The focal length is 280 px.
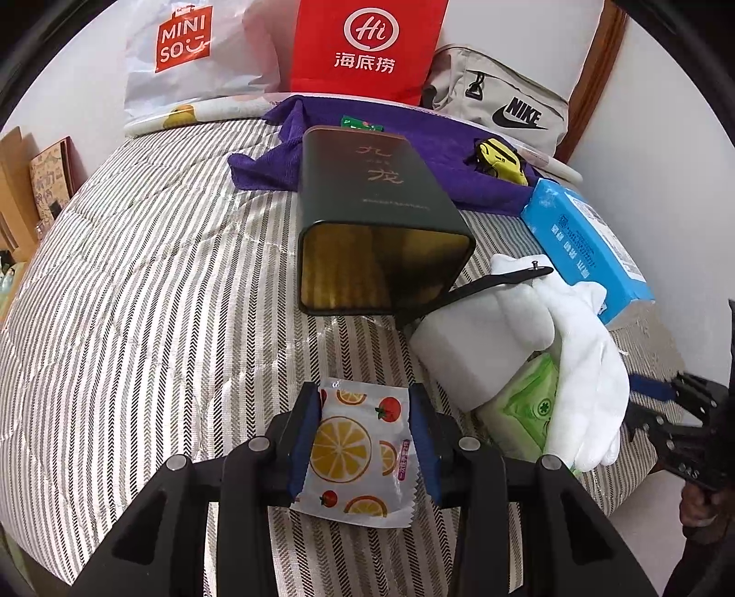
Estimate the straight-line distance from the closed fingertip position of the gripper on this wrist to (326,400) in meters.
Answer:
0.019

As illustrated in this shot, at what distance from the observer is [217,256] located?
16.2 cm

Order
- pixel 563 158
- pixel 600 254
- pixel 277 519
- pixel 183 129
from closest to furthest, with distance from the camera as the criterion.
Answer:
pixel 277 519 → pixel 600 254 → pixel 183 129 → pixel 563 158

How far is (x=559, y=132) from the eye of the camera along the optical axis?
395mm

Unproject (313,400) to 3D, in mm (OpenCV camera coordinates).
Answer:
(-19, 31, 105)

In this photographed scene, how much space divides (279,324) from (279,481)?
92 millimetres

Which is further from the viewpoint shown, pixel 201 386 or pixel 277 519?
pixel 201 386

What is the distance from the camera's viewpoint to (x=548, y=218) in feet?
0.741

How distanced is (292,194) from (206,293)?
112 mm

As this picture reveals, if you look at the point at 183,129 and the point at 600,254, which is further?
the point at 183,129

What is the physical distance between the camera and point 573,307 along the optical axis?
0.115m

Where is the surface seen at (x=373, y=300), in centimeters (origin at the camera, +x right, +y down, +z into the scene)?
(0.6, -1.0, 14.8)

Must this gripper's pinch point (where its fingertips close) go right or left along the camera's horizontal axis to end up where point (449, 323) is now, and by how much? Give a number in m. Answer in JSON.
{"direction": "right", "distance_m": 0.041}

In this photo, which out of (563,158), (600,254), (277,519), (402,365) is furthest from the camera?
(563,158)

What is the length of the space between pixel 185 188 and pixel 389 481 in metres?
0.273

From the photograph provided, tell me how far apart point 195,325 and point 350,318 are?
0.086m

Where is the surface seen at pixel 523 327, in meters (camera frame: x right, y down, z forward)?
(0.079, 0.004, 0.123)

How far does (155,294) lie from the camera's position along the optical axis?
0.138m

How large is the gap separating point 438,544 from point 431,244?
13.9 cm

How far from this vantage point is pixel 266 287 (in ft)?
0.510

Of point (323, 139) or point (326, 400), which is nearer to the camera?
point (326, 400)

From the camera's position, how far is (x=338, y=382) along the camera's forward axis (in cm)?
12.9

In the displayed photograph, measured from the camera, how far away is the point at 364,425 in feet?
0.380

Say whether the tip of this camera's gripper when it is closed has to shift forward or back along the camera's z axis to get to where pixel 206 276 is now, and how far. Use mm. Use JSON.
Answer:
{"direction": "forward", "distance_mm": 22}

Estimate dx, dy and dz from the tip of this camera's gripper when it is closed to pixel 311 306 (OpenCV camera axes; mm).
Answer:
(-26, -41, 13)

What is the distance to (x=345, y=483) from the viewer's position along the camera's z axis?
10.2cm

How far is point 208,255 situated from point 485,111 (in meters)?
0.509
